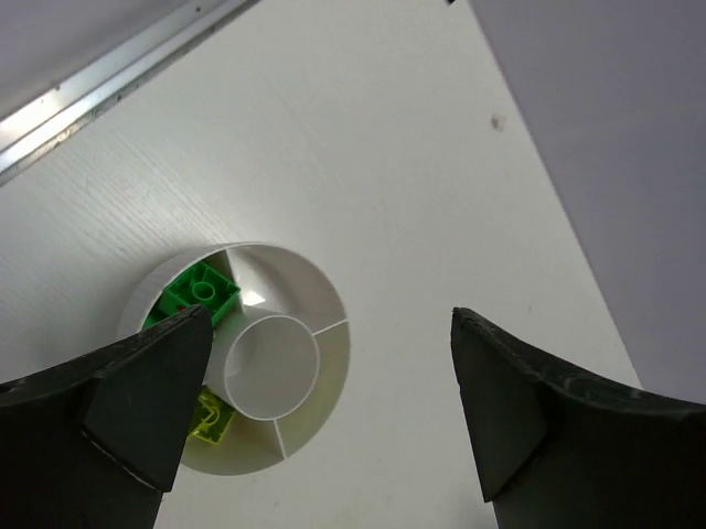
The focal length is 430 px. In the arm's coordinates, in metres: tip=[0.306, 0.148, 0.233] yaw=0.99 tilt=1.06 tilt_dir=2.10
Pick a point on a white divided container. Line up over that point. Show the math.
White divided container: pixel (280, 357)
Where the gripper would land: (198, 300)
Gap right in the picture ≈ 0.054 m
Gap up in the picture ≈ -0.039 m
Picture right, in the arm's axes = (cos(yaw), sin(yaw)) = (cos(0.99), sin(0.99)) = (0.549, 0.836)
Picture up, in the arm's axes = (-sin(yaw), cos(yaw)) = (-0.836, 0.549)
Move = gap right × picture right + gap up × picture up = 0.054 × (0.549, 0.836) + (-0.039) × (-0.836, 0.549) = (0.062, 0.024) m
Target = tip + move = (0.306, 0.148) + (0.062, 0.024) = (0.368, 0.172) m
Length of the move = √(0.062² + 0.024²) = 0.066 m
Lined up to begin with (within 0.02 m)? 0.066 ≥ 0.02, so no
